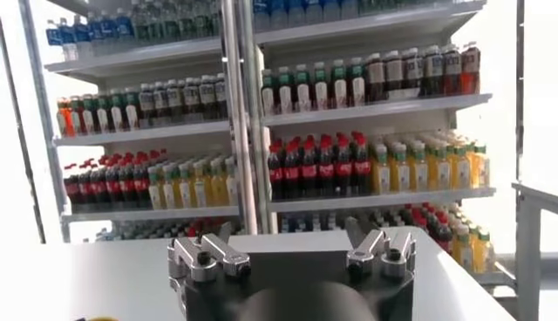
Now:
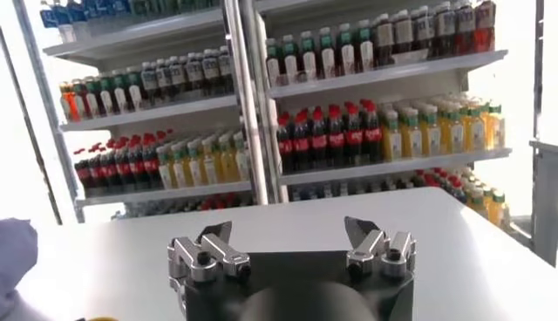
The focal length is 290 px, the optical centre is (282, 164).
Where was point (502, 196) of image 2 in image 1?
[487, 235]
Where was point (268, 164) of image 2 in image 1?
[257, 189]
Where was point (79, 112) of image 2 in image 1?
[75, 128]
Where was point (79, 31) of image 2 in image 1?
[82, 51]
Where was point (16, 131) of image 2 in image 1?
[9, 141]
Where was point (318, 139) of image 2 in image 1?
[308, 168]
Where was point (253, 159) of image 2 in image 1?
[243, 183]
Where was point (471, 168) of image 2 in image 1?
[458, 205]
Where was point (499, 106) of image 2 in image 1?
[483, 147]
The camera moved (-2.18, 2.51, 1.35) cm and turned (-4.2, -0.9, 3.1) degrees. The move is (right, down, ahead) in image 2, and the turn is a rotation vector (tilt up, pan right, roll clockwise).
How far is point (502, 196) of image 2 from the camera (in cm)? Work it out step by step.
Match in image 1: (487, 235)
Lens distortion: small
Without the rotation = (487, 235) rotated by (4.2, 0.9, -3.1) degrees = (494, 202)
Shift in x = 494 - 502 = -8 px, too small to triangulate
Depth by eye ≈ 109.4 cm
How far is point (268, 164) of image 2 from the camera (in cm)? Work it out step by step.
Match in image 1: (257, 189)
Lens distortion: small
Without the rotation = (257, 189) rotated by (4.2, 0.9, -3.1) degrees = (262, 169)
Shift in x = 262 - 268 = -6 px, too small to triangulate
Depth by eye ≈ 117.7 cm
